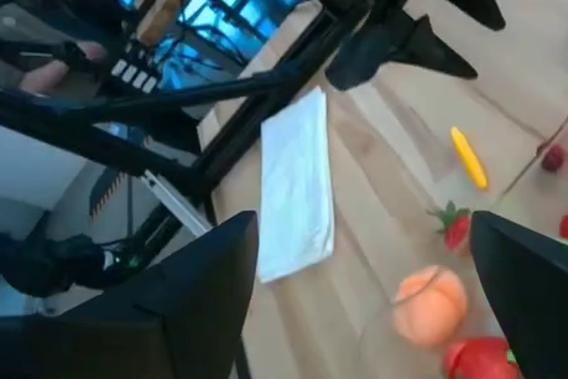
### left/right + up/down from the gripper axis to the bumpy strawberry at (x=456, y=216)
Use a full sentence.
The in-plane displacement from the gripper axis to the bumpy strawberry at (x=456, y=216) amounts to 8.5 centimeters to the right and 10.1 centimeters down.

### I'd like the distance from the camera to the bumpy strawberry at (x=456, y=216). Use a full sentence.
The distance from the camera to the bumpy strawberry at (x=456, y=216) comes out to 32.6 centimeters.

